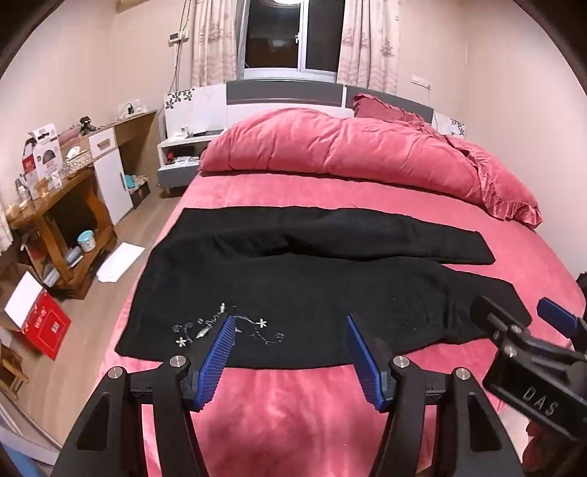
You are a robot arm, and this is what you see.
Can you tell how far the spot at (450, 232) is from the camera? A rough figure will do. Depth: 50 cm.
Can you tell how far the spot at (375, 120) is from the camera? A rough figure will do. Depth: 79 cm.
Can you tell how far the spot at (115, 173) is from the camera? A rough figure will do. Depth: 112 cm.
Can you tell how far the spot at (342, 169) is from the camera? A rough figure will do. Depth: 71 cm.
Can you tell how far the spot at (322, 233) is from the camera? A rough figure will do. Depth: 39 cm.
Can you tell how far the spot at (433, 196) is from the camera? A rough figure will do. Depth: 71 cm.
